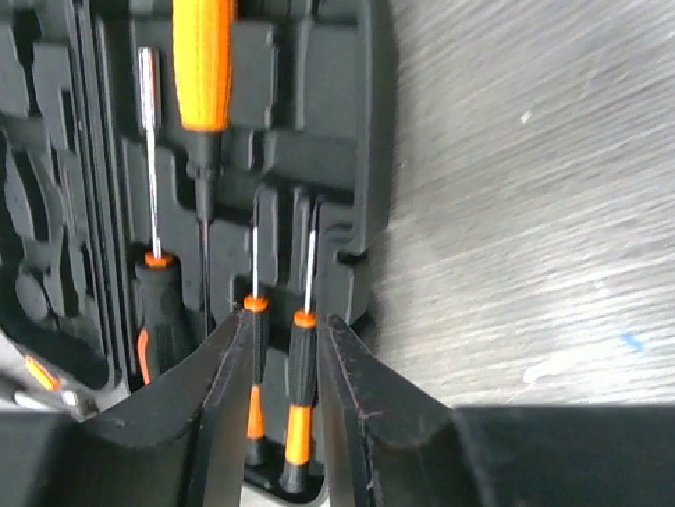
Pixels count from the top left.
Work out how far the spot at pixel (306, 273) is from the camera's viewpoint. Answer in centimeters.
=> around 22.3 centimeters
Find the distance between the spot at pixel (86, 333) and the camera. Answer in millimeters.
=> around 366 millimeters
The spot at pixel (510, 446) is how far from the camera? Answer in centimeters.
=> around 3.4 centimeters
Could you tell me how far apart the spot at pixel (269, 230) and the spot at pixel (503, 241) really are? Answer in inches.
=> around 3.6 inches
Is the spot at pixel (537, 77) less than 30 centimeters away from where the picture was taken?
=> yep
